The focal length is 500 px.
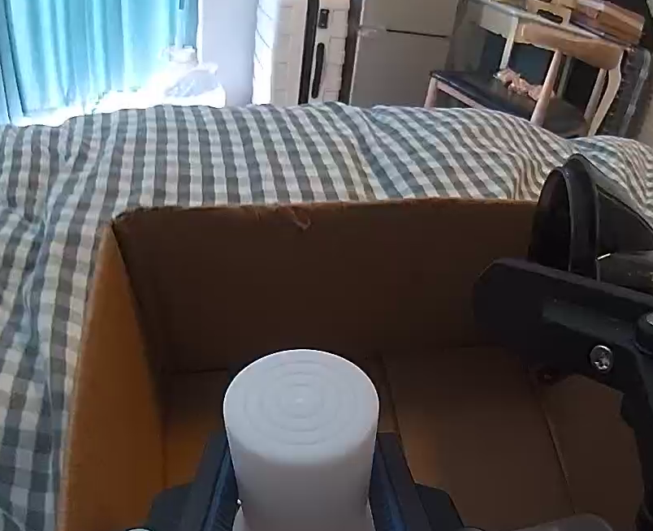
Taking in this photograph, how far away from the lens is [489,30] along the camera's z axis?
6.176ft

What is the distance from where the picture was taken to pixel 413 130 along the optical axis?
1.532 feet

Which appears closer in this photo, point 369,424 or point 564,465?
point 369,424

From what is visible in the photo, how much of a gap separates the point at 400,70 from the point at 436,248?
1.80 meters

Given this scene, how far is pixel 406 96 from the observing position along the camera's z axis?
1903mm

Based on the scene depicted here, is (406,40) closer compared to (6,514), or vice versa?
(6,514)

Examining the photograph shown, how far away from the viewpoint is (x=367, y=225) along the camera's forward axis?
19.6cm

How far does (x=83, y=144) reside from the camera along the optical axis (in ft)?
1.31

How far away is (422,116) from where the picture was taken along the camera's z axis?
1.607 feet

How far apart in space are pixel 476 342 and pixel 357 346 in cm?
7.2

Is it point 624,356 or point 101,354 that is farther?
point 101,354

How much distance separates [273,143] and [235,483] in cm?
36.7

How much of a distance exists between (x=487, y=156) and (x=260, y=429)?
399 millimetres

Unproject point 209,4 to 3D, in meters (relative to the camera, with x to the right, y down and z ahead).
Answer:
(-0.466, -1.097, 1.838)

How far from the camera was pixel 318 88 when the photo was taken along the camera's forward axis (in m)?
1.77

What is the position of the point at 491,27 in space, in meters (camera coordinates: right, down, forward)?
(0.699, -1.018, 1.864)

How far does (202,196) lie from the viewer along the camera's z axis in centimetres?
36.1

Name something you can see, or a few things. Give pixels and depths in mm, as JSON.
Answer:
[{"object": "open cardboard box", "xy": [174, 282], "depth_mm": 195}, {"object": "small fridge", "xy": [400, 32], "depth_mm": 1732}, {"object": "white bottle", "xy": [297, 464], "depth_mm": 86}, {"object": "white suitcase", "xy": [297, 42], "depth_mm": 1636}]
